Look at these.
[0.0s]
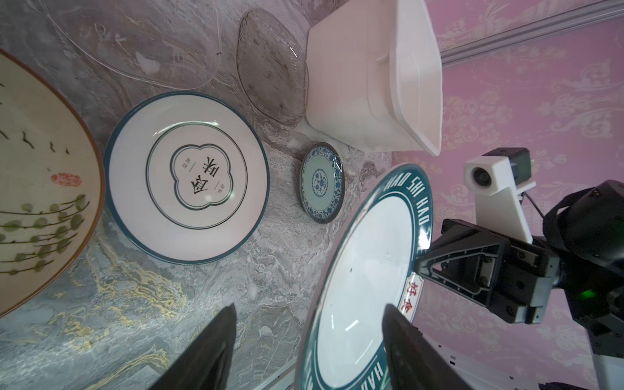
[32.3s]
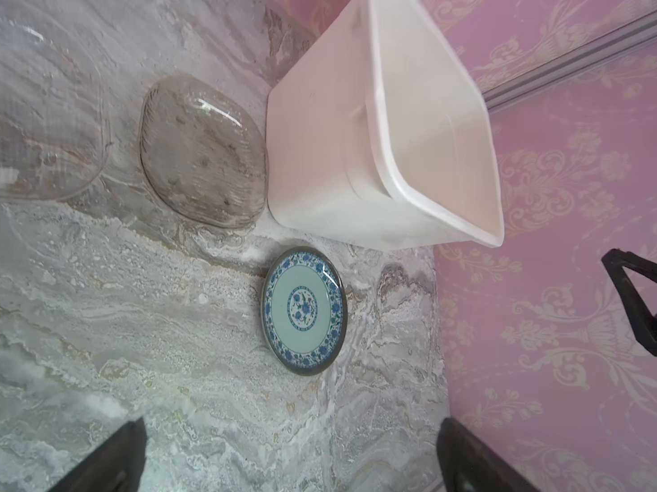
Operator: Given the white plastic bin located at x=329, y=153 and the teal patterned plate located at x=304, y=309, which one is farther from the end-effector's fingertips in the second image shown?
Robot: the teal patterned plate
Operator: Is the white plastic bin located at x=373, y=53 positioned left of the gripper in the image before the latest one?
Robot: no
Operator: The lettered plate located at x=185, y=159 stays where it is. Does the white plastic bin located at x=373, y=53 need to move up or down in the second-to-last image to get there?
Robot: down
